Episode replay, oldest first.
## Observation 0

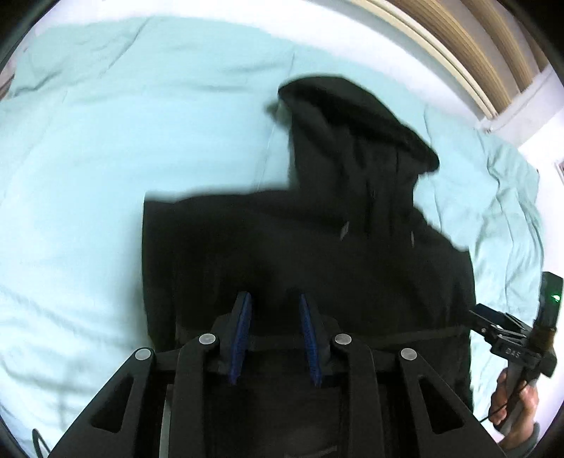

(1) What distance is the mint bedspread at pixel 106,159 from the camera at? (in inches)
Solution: 7.1 inches
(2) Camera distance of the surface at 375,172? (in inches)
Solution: 11.7 inches
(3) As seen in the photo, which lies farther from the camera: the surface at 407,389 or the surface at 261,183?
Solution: The surface at 261,183
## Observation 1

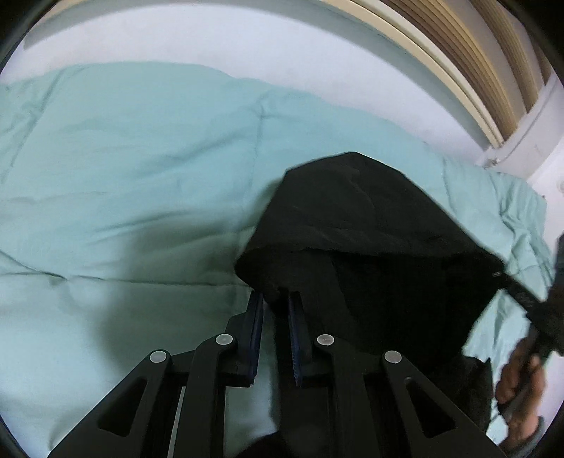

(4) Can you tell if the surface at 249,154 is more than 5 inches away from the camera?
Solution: Yes
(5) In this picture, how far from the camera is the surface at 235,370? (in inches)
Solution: 2.6 inches
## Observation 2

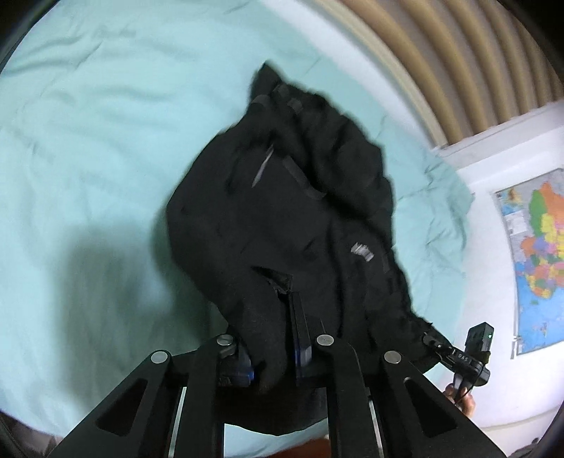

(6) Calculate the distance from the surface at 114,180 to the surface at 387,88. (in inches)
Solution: 44.0 inches
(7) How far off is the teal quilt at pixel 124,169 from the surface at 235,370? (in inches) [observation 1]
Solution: 7.3 inches
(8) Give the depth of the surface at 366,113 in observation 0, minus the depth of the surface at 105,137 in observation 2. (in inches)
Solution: 4.1 inches
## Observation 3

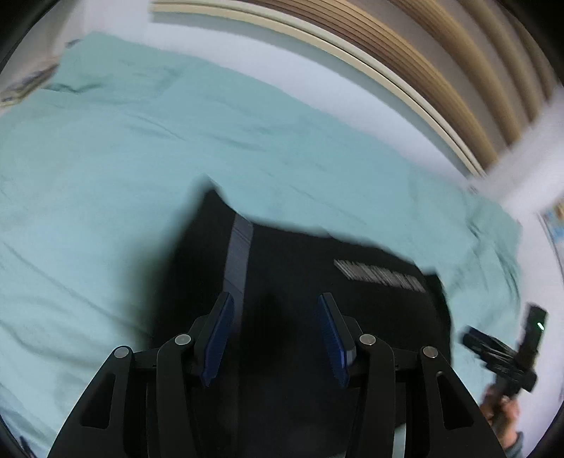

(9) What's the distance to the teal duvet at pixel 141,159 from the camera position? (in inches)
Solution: 11.2 inches
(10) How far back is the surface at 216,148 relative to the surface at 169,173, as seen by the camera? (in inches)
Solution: 2.8 inches
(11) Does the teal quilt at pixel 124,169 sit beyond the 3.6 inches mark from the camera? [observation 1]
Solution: Yes
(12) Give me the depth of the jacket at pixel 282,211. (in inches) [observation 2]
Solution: 11.4 inches
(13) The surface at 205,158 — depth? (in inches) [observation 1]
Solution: 7.3 inches
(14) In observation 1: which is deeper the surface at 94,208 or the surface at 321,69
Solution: The surface at 321,69
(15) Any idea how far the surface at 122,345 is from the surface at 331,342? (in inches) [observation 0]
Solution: 6.9 inches
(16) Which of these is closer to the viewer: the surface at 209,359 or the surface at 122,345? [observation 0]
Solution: The surface at 209,359
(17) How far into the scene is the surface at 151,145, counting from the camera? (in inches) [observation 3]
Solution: 12.0 inches
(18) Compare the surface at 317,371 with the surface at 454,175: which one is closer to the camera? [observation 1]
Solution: The surface at 317,371
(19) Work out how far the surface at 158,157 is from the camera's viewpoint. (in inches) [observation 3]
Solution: 11.9 inches
